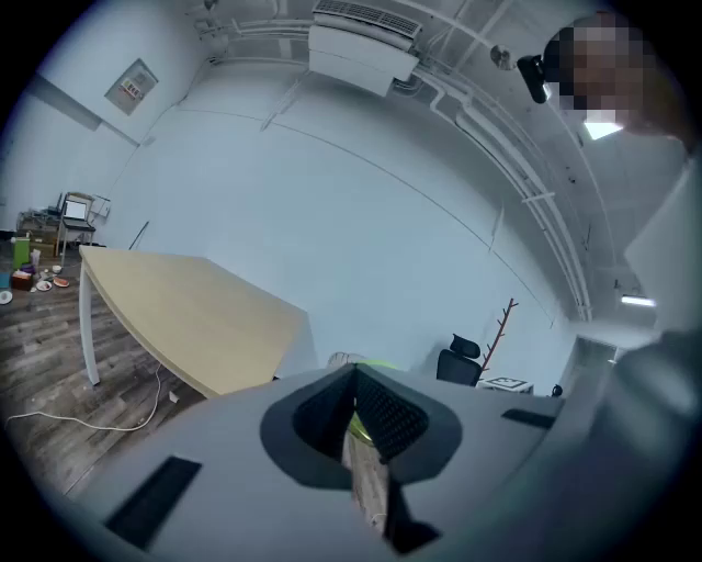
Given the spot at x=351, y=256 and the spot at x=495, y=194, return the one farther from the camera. The spot at x=495, y=194, by depth.
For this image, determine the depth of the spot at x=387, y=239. It's 1.32 meters away.
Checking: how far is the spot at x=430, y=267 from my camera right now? Approximately 1.38 meters.
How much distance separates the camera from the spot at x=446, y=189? That's 1.38 meters.
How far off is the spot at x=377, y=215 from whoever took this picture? The camera is 1.30 meters from the spot at x=377, y=215.
